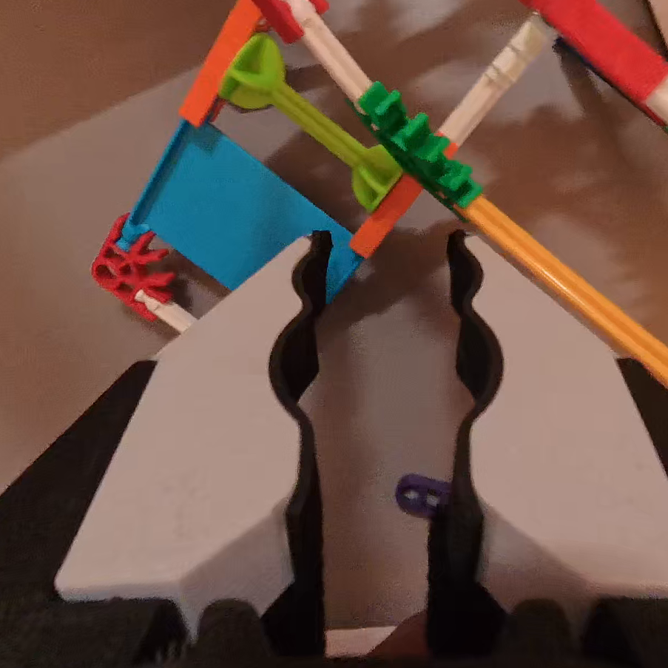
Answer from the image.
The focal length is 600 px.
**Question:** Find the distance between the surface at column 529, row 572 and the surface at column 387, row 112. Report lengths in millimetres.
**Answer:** Roughly 87 mm.

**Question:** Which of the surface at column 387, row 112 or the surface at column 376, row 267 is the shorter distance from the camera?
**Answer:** The surface at column 387, row 112.

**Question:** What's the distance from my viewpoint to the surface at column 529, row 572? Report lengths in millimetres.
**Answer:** Roughly 68 mm.

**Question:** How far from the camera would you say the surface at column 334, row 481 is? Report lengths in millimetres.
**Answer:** Roughly 195 mm.

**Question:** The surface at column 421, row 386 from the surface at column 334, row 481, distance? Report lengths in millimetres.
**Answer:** Roughly 42 mm.

